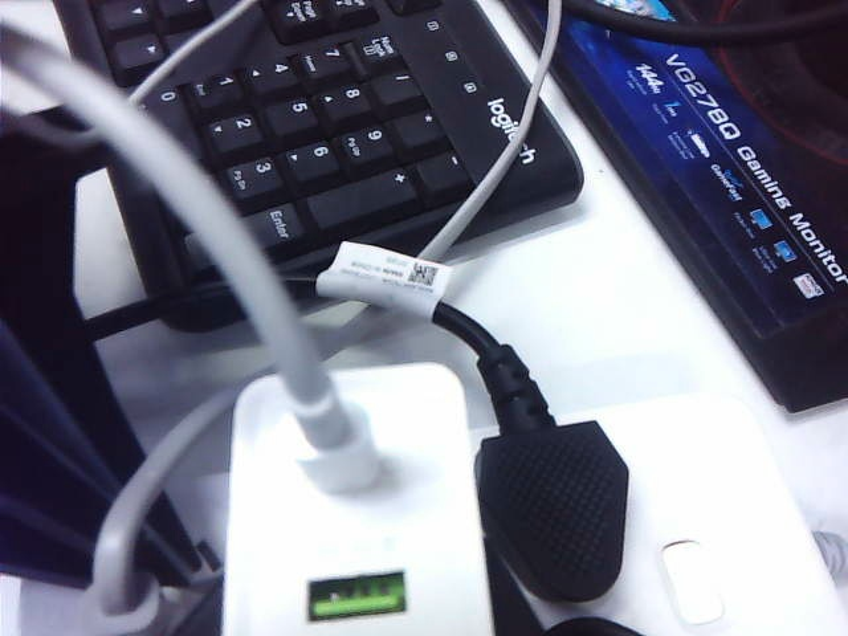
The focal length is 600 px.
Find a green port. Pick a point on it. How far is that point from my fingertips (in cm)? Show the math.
Where the fingertips would meet: pixel (375, 550), depth ~ 9.6 cm
Green port: pixel (366, 595), depth ~ 8.0 cm
Forward = object depth - fingertip depth = 8.0 - 9.6 = -1.6 cm
Right of the fingertips ~ 0.0 cm
Down from the fingertips ~ 0.0 cm
Straight-line distance = sqrt(forward**2 + right**2 + down**2) = sqrt((-1.6)**2 + 0.0**2 + 0.0**2) = 1.6 cm
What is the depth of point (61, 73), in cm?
7.2
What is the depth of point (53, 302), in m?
0.111
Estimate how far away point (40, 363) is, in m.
0.109
